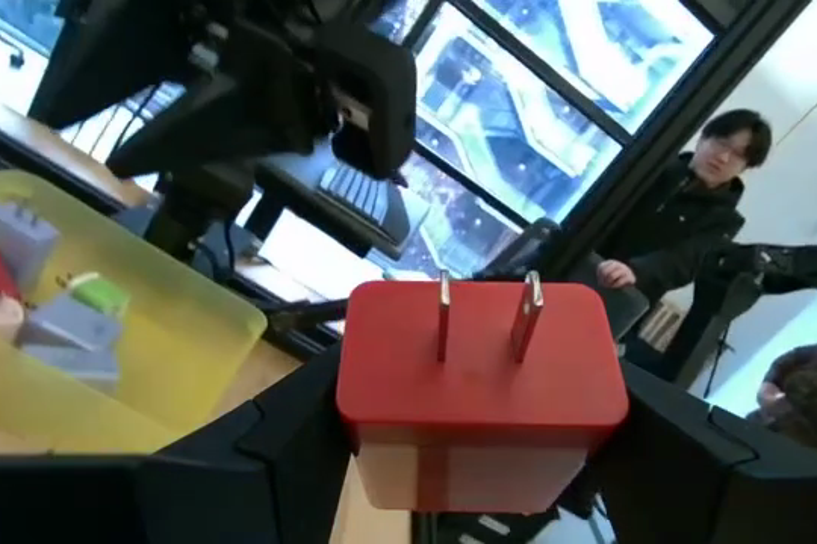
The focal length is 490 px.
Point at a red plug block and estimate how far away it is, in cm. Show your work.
Pixel: (481, 384)
Endpoints: (336, 393), (625, 393)
Apparent span = 625 - 336 = 289 px
Actual span ~ 4.6 cm
Distance = focal length * actual span / apparent span = 490 * 4.6 / 289 = 7.8 cm
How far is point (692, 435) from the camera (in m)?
0.064
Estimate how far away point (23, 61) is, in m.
2.604
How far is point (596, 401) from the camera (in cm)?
7.7
